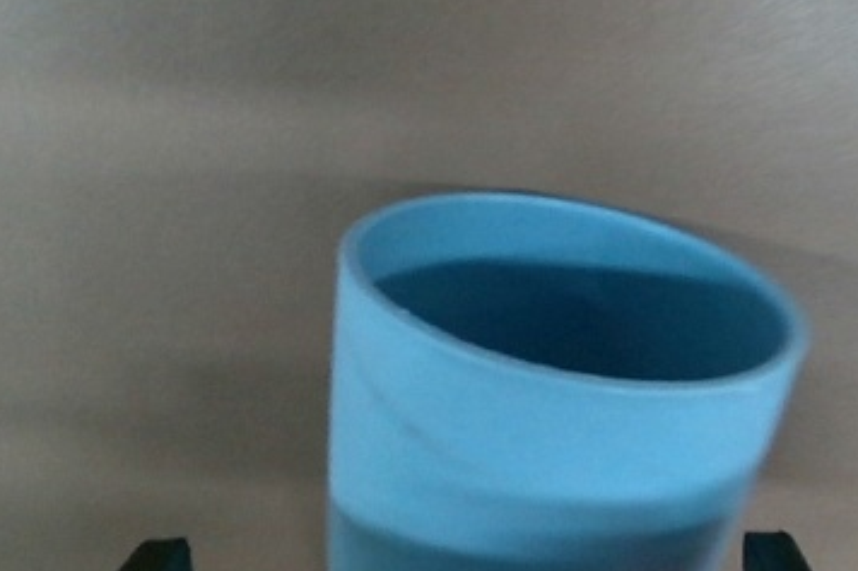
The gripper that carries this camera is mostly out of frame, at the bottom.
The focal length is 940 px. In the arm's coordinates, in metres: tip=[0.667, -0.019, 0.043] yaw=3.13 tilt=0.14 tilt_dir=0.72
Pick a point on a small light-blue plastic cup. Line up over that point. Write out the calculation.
Small light-blue plastic cup: at (463, 569)
Where the gripper would land: (469, 550)
Error right in the picture ≈ 0.004 m
Error up in the picture ≈ 0.012 m (as if seen from straight overhead; perspective puts the point's pixel below the landing spot)
Picture right, in the arm's axes = (cos(yaw), sin(yaw)) = (cos(3.13), sin(3.13)) = (-1.000, 0.012)
Picture up, in the arm's axes = (-sin(yaw), cos(yaw)) = (-0.012, -1.000)
Move = error right * picture right + error up * picture up = 0.004 * (-1.000, 0.012) + 0.012 * (-0.012, -1.000) = (-0.004, -0.012) m
Goal = tip + move = (0.667, -0.019) + (-0.004, -0.012) = (0.663, -0.031) m
Length of the move = sqrt((-0.004)^2 + (-0.012)^2) = 0.013 m
Lined up to begin with (within 0.02 m)? 0.013 < 0.02, so yes
